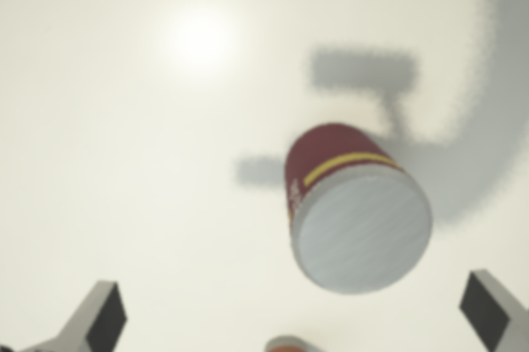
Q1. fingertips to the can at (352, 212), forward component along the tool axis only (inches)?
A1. 2.7 in.

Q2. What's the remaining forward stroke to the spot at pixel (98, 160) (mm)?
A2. 183 mm.

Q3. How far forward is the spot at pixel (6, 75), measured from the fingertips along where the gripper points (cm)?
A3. 18.5 cm.

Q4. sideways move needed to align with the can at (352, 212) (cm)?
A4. Right 3.1 cm.

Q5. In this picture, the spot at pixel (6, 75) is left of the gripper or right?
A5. Left.

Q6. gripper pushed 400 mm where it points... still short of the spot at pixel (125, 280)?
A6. No.

